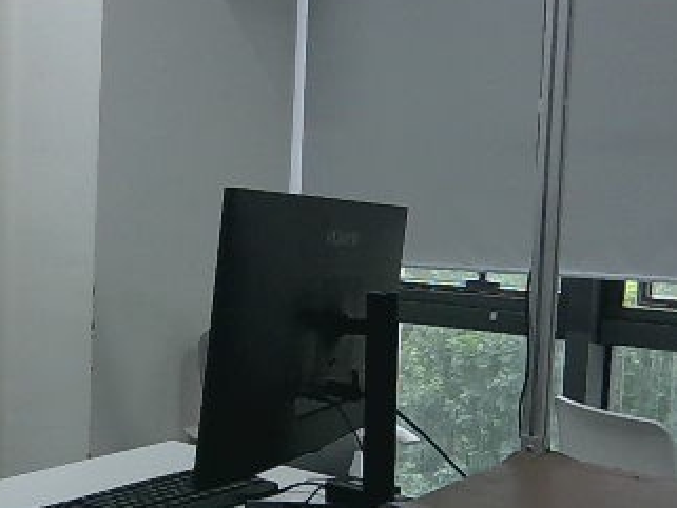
Query: How far into the scene is the surface at (456, 85), counting from the camera? Tell me briefly.
Result: Estimated at 2.64m.
Query: Taking depth into account, what's the distance between the surface at (224, 388) and the surface at (456, 85)? Tell me briefly.
Result: About 1.80m.
Query: Looking at this photo, what's the depth of the surface at (74, 51)? Tell me briefly.
Result: Estimated at 2.25m.
